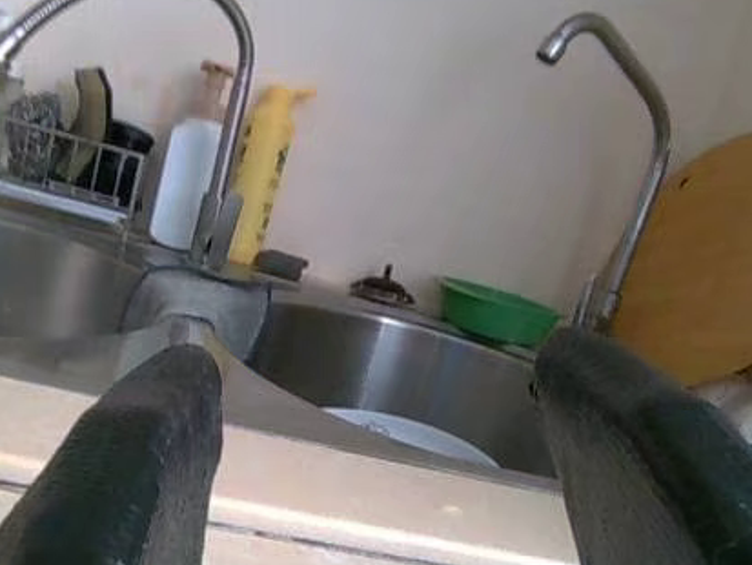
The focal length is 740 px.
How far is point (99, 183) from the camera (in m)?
0.768
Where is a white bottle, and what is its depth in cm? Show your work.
Position in the image: (190, 163)
Edge pixels: (168, 245), (214, 63)
Span in pixels = sqrt((214 - 168)**2 + (245 - 63)**2) = 188 px
True span ~ 19.6 cm
Depth = focal length * true span / span in pixels = 740 * 19.6 / 188 = 77.1 cm
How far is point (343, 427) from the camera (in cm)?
39.8
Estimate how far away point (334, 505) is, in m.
0.292
